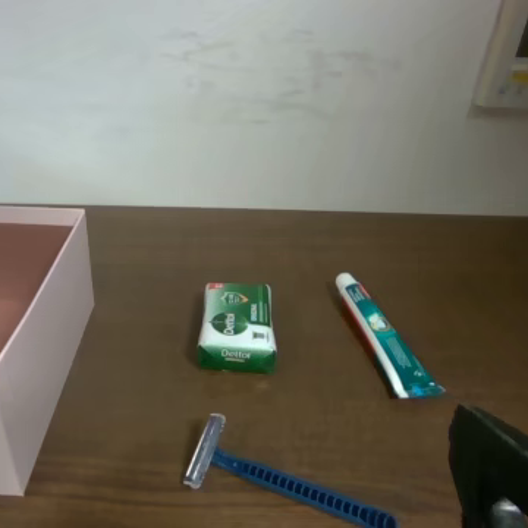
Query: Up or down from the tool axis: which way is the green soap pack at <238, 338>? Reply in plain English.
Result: In the gripper frame, pointing straight at the green soap pack at <238, 338> requires the gripper to move down.
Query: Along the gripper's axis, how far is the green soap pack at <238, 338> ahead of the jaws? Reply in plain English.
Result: Along the tool axis, the green soap pack at <238, 338> sits beyond the tool tip by 22.2 centimeters.
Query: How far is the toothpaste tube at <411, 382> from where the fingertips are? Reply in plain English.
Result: The toothpaste tube at <411, 382> sits 29.0 centimeters from the gripper's fingertips.
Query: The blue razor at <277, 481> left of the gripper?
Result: no
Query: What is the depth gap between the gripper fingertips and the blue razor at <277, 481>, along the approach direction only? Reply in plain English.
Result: Along the tool axis, the blue razor at <277, 481> sits beyond the tool tip by 12.2 centimeters.
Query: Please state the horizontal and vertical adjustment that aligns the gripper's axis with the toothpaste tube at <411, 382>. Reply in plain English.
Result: In the gripper's own frame, pointing the fingers straight at the toothpaste tube at <411, 382> calls for a shift of 15.1 centimeters to the right and 14.6 centimeters down.
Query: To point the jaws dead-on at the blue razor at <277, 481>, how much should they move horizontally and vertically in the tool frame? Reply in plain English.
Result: The sideways and vertical offset from the gripper's axis to the blue razor at <277, 481> is 4.5 centimeters to the right and 15.5 centimeters down.
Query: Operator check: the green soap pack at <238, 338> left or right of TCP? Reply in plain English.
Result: To center on the green soap pack at <238, 338>, the arm must translate right.
